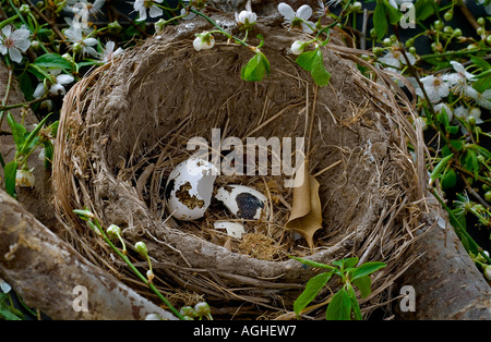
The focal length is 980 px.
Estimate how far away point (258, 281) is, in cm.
34.3
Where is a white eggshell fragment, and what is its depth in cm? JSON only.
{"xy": [190, 188], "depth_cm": 39.3}
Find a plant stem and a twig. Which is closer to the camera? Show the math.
Plant stem: pixel (136, 270), depth ≈ 31.7 cm
Twig: pixel (414, 71), depth ≈ 42.4 cm
Comparison: 31.7 < 42.4
Answer: plant stem
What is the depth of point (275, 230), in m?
0.40
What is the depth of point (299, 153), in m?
0.42
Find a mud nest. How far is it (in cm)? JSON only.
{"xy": [207, 98], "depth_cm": 41.6}
